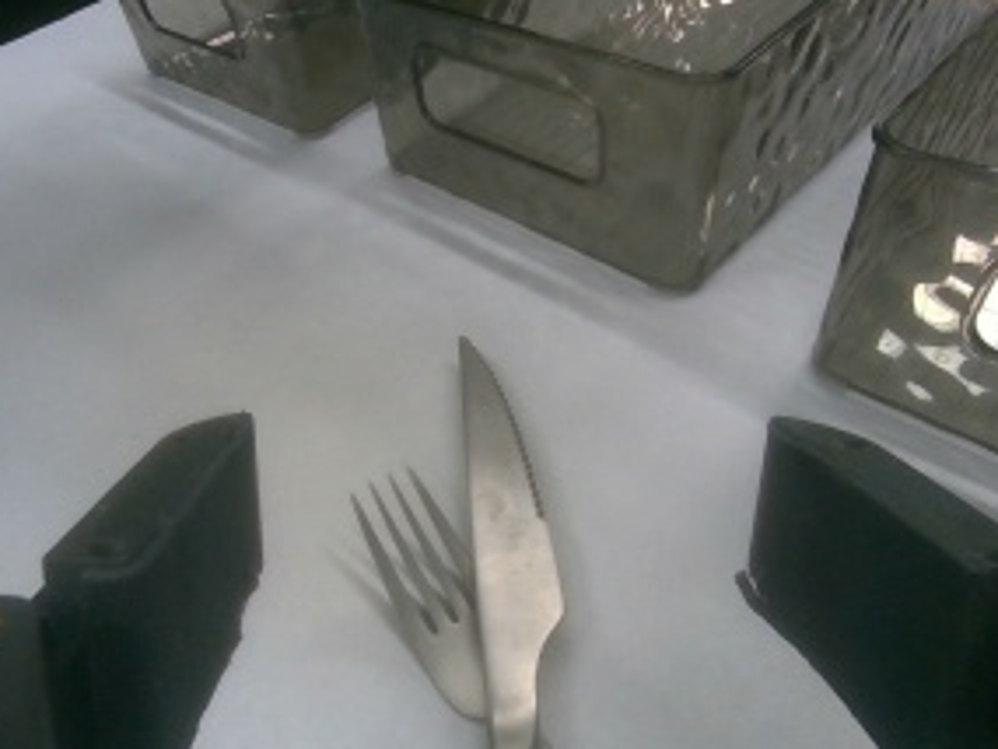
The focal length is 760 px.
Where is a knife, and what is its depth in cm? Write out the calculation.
Location: (516, 582)
Edges: (476, 586), (556, 579)
Size in pixels = √((556 − 476)² + (586 − 579)²) = 80 px
Real size ≈ 1.9 cm
Depth = focal length × real size / size in pixels = 760 × 1.9 / 80 = 18.1 cm
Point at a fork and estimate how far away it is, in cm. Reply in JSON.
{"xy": [428, 593], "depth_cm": 19.3}
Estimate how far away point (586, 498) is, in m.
0.21
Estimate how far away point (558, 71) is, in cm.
22.8
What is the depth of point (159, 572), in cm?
6.9
